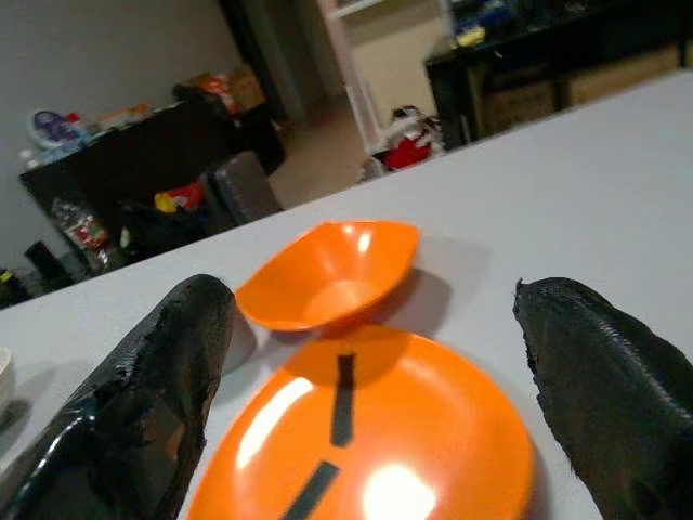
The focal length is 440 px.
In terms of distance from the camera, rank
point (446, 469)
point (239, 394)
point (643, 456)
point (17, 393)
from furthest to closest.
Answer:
point (17, 393) > point (239, 394) > point (446, 469) > point (643, 456)

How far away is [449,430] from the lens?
0.288 metres

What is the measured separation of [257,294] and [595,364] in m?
0.407

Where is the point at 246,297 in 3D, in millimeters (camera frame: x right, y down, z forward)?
(-99, 38, 445)

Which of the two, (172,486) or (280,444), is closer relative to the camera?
(172,486)

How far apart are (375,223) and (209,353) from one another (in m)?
0.410

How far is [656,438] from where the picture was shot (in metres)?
0.061

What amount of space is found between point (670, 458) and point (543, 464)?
22.0 cm

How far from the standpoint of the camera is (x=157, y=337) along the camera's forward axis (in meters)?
0.072

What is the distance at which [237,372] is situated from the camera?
431 mm

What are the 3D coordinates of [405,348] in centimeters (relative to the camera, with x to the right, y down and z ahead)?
(4.9, 7.2, 35.9)

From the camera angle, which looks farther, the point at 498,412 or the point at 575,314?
the point at 498,412

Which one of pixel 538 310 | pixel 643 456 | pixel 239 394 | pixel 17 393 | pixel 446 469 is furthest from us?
pixel 17 393

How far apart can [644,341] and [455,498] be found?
0.218 m

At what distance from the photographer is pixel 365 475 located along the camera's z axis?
28.6cm

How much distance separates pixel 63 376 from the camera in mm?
557

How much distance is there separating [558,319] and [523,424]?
20.5 centimetres

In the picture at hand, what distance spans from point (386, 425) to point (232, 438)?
0.398 ft

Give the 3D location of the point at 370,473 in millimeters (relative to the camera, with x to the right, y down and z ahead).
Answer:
(17, 138, 285)

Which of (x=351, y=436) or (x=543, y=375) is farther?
(x=351, y=436)

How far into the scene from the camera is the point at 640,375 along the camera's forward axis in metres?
0.065

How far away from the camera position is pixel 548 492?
23.7cm

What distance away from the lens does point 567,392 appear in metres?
0.083
